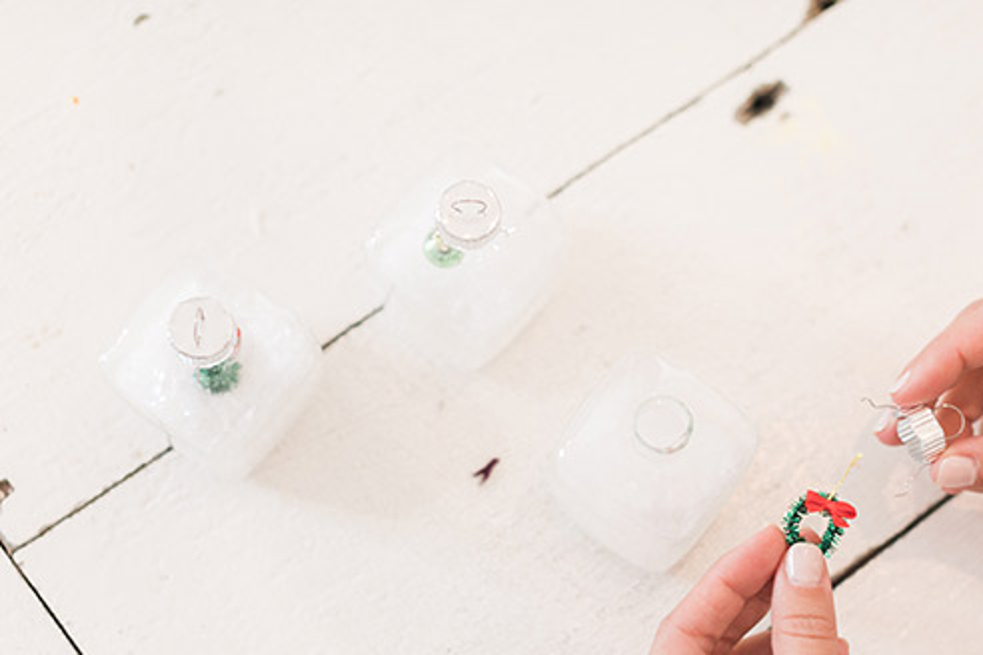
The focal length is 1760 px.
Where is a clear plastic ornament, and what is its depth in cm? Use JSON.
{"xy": [216, 370], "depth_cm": 57.2}
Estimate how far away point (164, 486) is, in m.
0.608
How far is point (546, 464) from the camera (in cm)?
61.6
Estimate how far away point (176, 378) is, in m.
0.578
